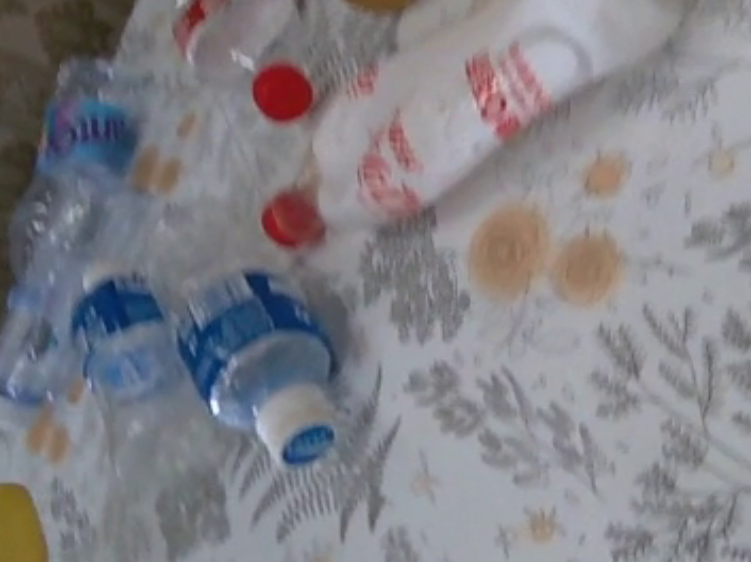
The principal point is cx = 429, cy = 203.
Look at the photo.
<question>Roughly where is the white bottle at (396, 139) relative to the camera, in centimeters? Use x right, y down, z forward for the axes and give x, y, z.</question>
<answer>(-1.4, -2.8, 36.0)</answer>
